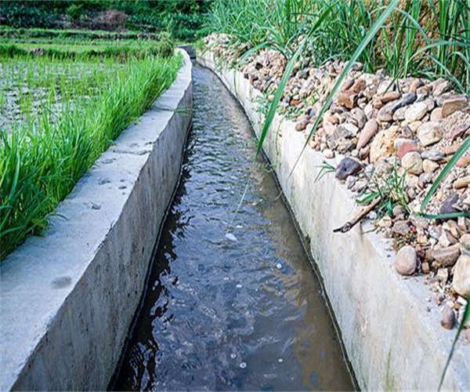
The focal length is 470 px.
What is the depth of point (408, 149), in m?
1.917
